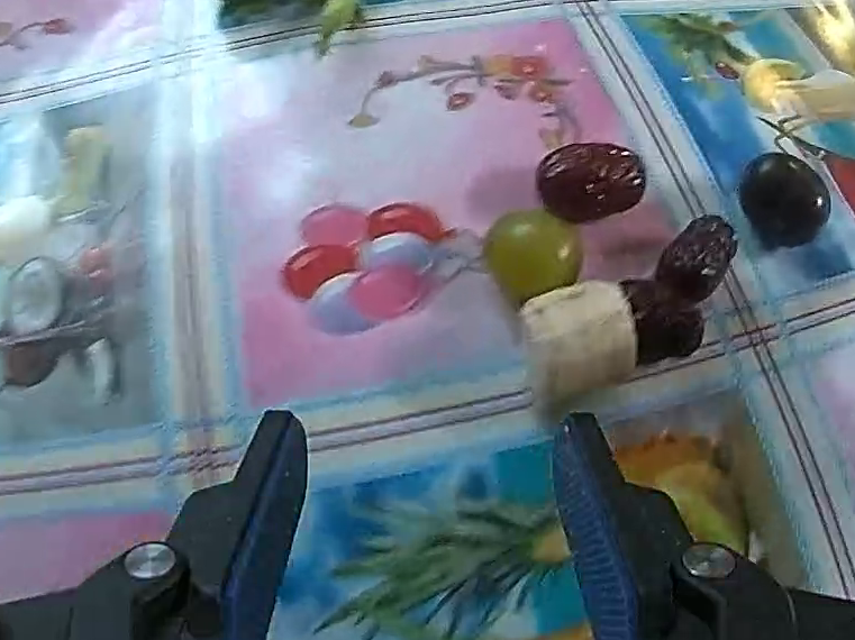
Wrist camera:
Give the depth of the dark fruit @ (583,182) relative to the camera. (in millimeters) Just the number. 175
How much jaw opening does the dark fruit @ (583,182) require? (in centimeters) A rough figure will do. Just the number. 2
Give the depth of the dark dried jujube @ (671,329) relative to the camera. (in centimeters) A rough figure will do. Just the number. 16
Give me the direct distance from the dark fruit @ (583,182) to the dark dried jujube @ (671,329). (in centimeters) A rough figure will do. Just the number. 4
